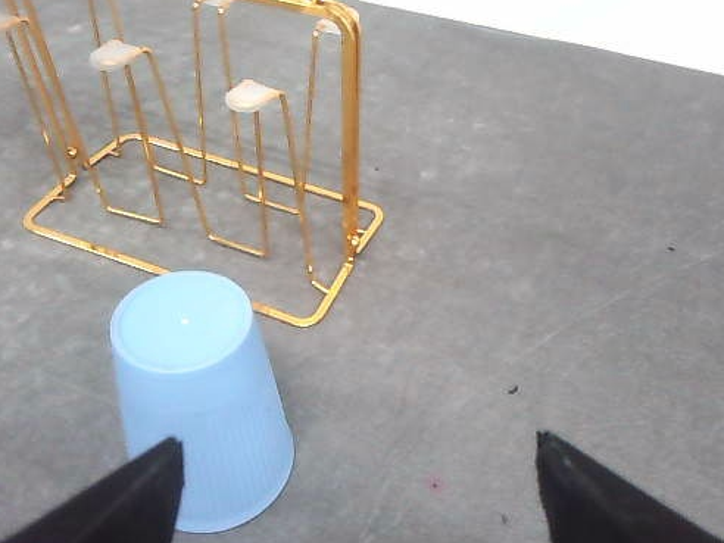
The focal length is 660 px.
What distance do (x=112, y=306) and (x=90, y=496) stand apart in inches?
13.46

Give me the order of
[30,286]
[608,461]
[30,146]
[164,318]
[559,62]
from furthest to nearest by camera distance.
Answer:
[559,62] > [30,146] > [30,286] > [608,461] > [164,318]

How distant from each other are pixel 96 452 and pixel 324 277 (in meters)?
0.175

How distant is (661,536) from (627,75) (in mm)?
642

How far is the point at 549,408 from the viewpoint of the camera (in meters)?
0.374

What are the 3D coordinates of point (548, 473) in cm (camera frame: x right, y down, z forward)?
(3.3, 3.6, 11.7)

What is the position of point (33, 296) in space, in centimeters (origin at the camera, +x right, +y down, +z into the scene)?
(-20.8, 1.6, 42.2)

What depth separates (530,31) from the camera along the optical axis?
27.83 inches

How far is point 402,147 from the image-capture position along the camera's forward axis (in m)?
0.553

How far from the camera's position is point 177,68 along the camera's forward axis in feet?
2.080

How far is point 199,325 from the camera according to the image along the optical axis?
10.57 inches

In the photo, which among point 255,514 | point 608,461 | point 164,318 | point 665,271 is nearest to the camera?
point 164,318

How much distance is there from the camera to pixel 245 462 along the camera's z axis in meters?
0.296

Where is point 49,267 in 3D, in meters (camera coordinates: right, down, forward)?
(-0.207, -0.003, 0.442)

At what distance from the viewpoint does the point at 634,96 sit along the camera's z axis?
2.040 ft

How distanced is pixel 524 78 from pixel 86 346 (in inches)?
18.15

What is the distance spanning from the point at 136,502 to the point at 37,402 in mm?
305

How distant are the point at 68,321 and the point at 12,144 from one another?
20.9 cm

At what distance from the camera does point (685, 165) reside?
0.546 meters

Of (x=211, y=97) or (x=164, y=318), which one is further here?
(x=211, y=97)

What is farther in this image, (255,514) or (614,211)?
(614,211)

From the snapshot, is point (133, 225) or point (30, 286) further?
point (133, 225)

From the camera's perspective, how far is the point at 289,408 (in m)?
0.368
